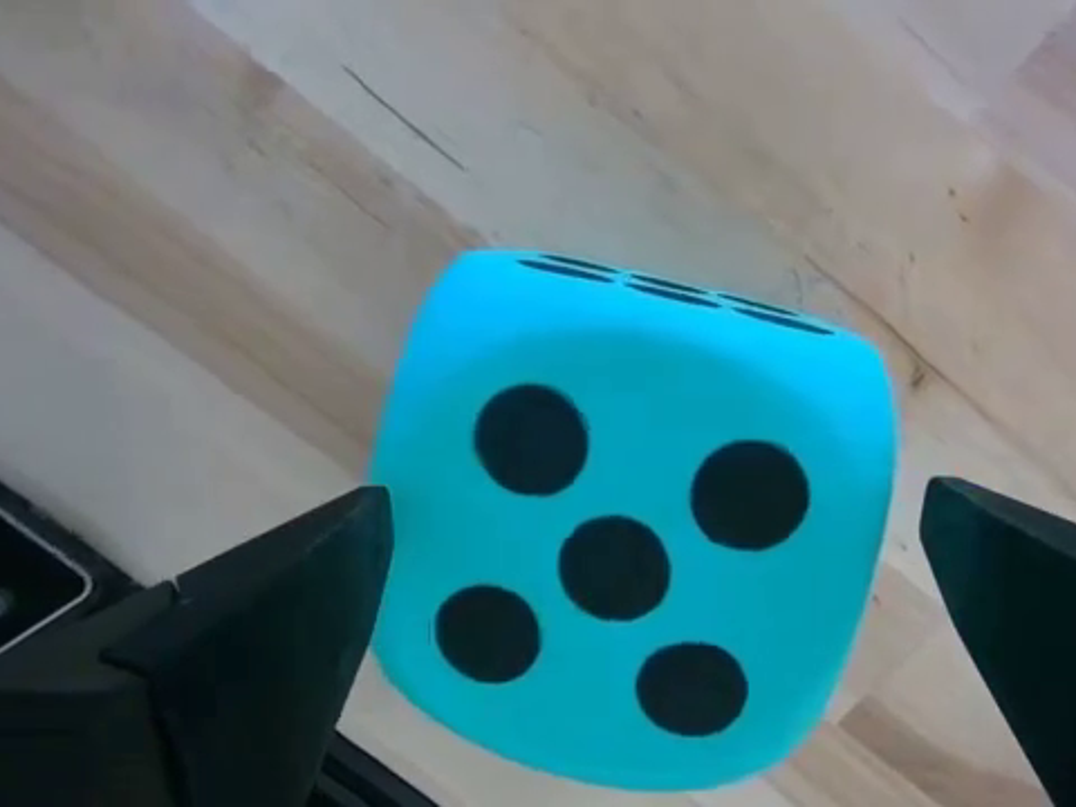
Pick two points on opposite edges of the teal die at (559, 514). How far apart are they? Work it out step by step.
Actual size ≈ 7.7 cm
Opposite edges: (370, 471), (868, 586)
Apparent size = √((868 - 370)² + (586 - 471)²) = 511 px
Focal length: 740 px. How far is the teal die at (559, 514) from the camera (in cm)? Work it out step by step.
Depth = focal length · actual size / apparent size = 740 · 7.7 / 511 = 11.2 cm
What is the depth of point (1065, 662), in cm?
8.0
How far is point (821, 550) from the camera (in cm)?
11.0
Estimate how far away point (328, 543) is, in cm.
8.7
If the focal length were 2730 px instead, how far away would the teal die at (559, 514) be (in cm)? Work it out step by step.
Depth = focal length · actual size / apparent size = 2730 · 7.7 / 511 = 41.1 cm
